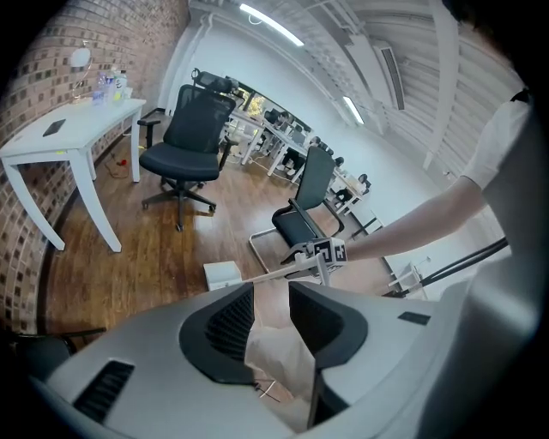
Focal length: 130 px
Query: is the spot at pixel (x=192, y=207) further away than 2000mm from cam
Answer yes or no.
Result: no
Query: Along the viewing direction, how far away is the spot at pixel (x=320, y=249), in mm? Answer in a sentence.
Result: Measured from the camera, the spot at pixel (x=320, y=249) is 311mm away.
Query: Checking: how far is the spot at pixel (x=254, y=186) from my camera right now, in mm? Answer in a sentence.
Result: In camera coordinates, the spot at pixel (x=254, y=186) has a depth of 1925mm.
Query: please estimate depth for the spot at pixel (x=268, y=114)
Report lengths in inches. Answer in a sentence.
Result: In camera coordinates, the spot at pixel (x=268, y=114) has a depth of 108.8in.
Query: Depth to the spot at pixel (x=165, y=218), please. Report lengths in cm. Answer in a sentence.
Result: Relative to the camera, the spot at pixel (x=165, y=218) sits at a depth of 90.0cm.
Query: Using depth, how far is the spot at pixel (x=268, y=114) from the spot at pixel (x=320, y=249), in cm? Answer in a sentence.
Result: Taking depth into account, the spot at pixel (x=268, y=114) and the spot at pixel (x=320, y=249) are 360.0cm apart.
